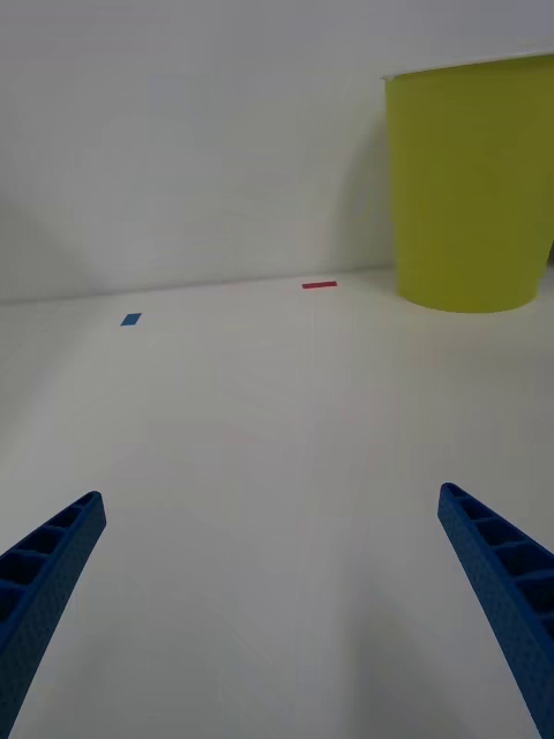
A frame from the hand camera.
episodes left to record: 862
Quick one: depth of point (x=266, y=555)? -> Roughly 244 mm.
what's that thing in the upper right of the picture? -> a yellow-green bin or cup
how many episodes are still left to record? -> 862 episodes
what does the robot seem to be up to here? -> it's hard to say for sure, but the open gripper is empty and isn't holding anything yet.
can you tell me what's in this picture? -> two blue gripper fingers reach over a plain white surface with a small blue mark, a small red strip and a yellow-green container near the back.
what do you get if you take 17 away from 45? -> 45 minus 17 is 28.
